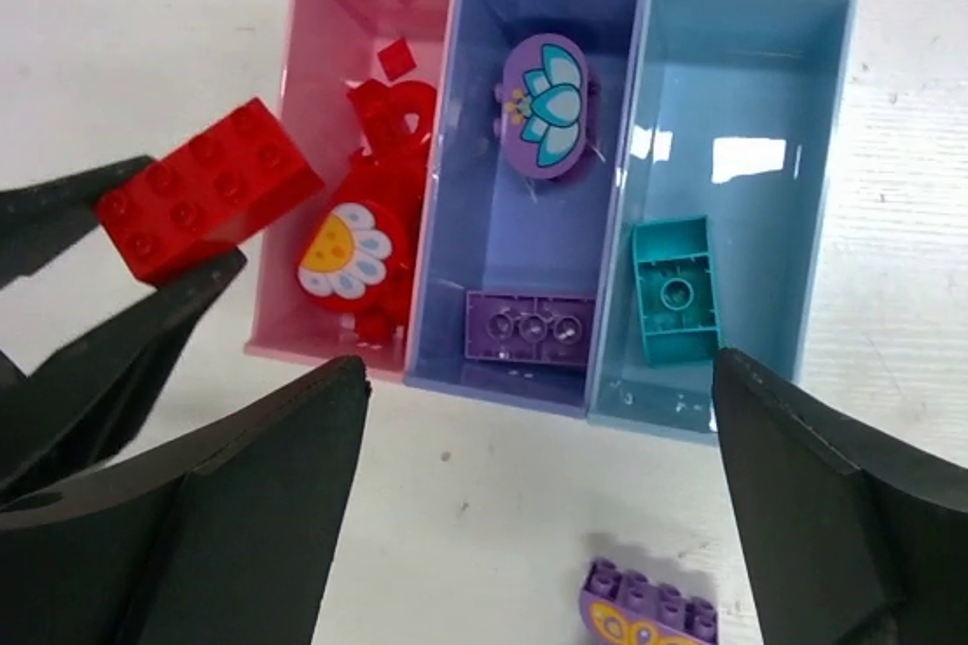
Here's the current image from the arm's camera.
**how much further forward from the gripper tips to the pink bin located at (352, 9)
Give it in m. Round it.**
0.22 m or so.

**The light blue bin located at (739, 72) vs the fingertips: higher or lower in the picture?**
The light blue bin located at (739, 72) is higher in the picture.

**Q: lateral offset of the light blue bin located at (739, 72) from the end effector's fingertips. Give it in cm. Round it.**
That's 9 cm right.

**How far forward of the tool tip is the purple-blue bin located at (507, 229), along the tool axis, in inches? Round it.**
6 in along the approach axis.

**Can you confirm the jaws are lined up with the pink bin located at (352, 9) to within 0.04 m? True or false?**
false

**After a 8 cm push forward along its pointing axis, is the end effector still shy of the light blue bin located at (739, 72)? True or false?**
true

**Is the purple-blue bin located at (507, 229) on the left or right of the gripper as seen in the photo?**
Left, that's it.

